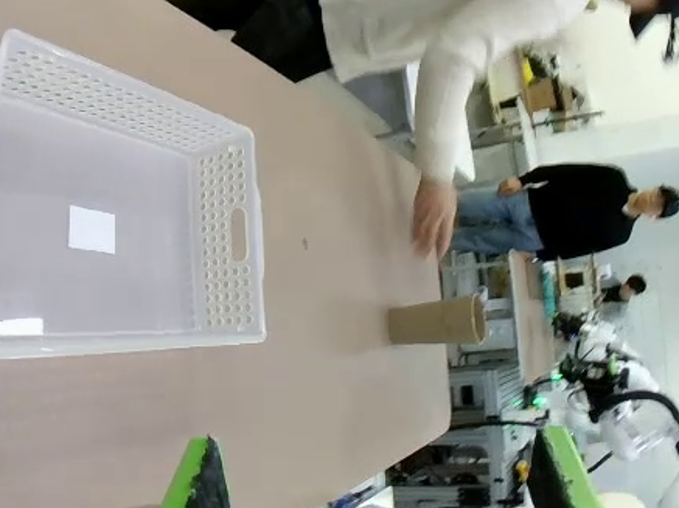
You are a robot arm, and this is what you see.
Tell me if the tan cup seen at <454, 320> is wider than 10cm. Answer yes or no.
no
